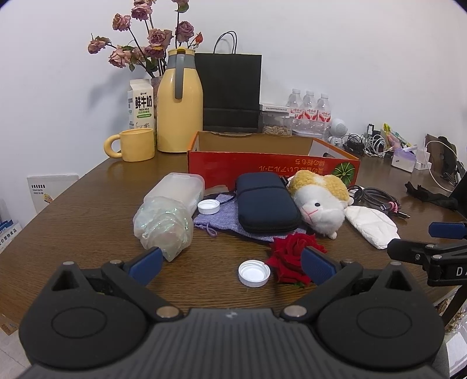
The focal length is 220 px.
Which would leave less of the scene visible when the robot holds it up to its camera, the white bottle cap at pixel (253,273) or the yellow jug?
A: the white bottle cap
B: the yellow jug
B

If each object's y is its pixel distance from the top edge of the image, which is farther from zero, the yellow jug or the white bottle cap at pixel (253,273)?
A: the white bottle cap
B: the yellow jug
A

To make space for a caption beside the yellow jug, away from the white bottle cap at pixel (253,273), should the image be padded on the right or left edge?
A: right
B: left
B

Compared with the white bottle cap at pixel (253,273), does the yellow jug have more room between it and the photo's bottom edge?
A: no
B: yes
B

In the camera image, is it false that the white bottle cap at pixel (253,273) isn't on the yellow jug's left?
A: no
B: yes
A

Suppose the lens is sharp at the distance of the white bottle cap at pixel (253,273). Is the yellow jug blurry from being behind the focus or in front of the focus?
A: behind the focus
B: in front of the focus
A

